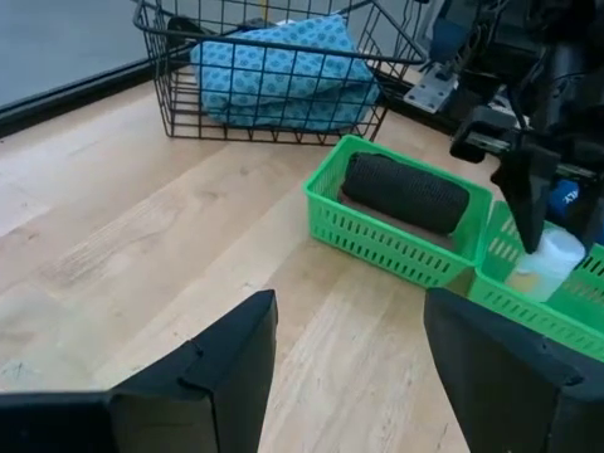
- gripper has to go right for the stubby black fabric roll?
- Yes
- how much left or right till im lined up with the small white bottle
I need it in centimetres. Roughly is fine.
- Right 16 centimetres
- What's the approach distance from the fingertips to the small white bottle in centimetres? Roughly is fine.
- 18 centimetres
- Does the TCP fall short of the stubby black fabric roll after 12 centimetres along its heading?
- Yes
